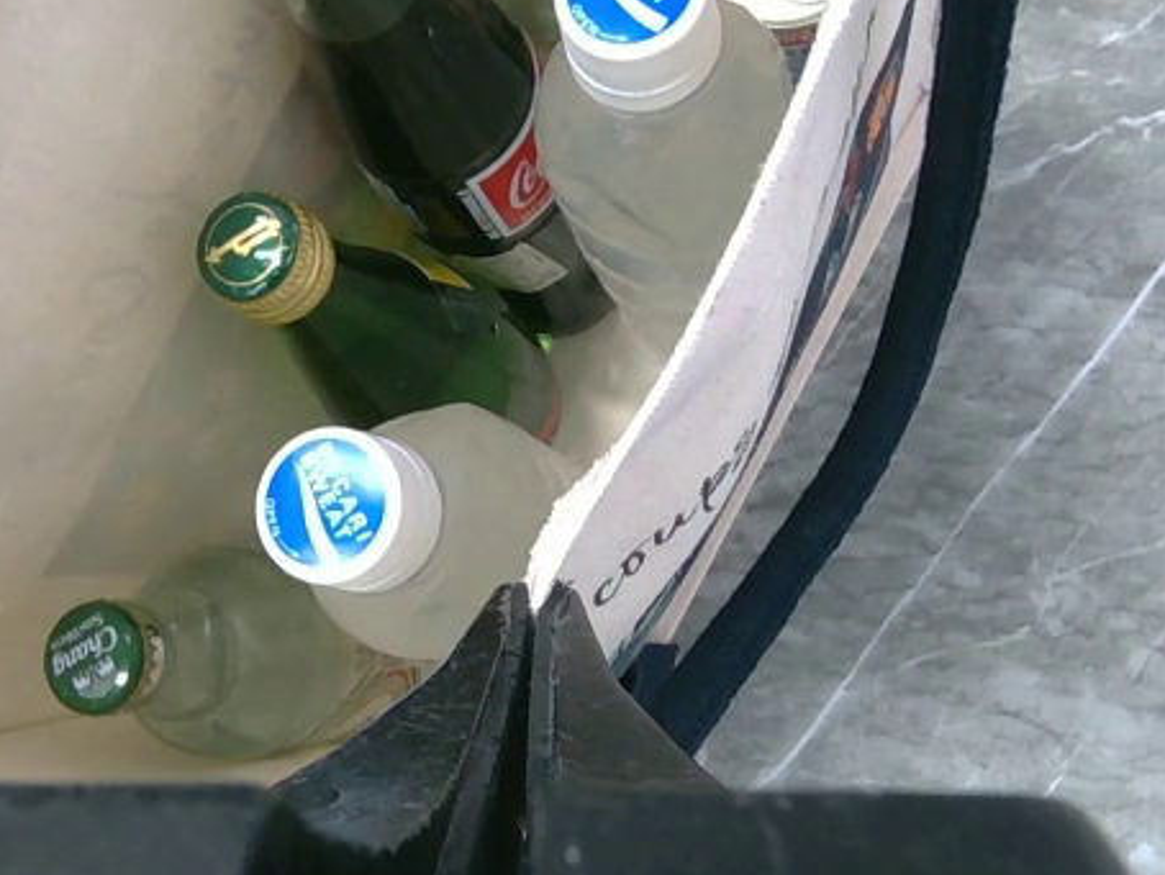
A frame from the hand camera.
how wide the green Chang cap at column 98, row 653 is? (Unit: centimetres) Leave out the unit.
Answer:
2.6
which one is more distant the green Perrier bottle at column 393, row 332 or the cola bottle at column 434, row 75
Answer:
green Perrier bottle
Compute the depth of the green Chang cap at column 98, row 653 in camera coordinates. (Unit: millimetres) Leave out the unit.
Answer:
238
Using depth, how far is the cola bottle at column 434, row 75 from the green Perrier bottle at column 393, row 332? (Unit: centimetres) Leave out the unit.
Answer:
6.7
